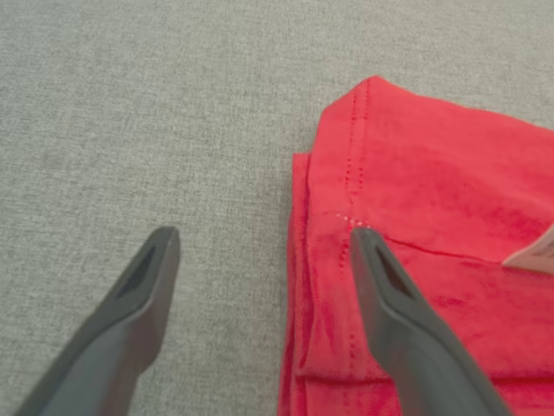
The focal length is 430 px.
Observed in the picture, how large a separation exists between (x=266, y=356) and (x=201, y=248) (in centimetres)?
4.2

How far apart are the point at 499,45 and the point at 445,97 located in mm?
74

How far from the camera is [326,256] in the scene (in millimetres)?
125

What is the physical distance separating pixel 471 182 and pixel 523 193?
0.074ft

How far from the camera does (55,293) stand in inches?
5.05

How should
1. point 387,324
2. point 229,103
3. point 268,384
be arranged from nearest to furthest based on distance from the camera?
point 387,324
point 268,384
point 229,103

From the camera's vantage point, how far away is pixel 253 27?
0.23 metres

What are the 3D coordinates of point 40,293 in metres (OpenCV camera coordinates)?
(-0.073, 0.026, 0.128)

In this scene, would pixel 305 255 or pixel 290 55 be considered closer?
pixel 305 255

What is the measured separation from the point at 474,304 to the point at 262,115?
0.11 metres

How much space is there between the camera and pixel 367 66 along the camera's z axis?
220 millimetres

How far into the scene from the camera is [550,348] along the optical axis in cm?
12.1

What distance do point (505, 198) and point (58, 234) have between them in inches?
5.91

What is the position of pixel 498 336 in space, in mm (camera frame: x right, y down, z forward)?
(62, 36, 122)

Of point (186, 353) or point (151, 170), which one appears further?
point (151, 170)

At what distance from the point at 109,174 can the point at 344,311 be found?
0.326 feet

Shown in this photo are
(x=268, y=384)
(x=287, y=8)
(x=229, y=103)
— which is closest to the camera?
(x=268, y=384)

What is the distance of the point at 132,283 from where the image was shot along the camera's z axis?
0.08 meters

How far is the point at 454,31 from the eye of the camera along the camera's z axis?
257 millimetres

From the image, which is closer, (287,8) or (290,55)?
(290,55)

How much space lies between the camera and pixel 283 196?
0.529 ft

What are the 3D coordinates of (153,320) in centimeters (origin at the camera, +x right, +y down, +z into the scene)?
(-2.4, 2.2, 8.1)

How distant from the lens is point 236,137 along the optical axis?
177 mm
